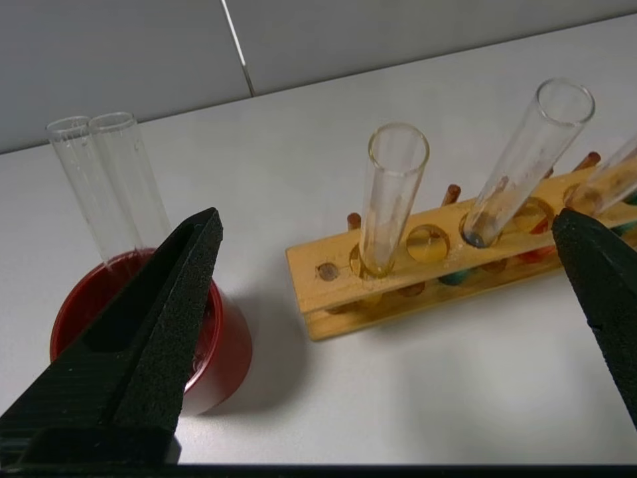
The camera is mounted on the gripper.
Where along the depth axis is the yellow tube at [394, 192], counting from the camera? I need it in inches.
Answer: 5.6 in
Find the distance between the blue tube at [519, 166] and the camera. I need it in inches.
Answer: 5.8 in
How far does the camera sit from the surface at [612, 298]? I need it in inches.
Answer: 3.5 in
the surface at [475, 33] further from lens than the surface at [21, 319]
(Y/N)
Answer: Y
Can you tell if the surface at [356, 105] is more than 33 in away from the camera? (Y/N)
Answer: N
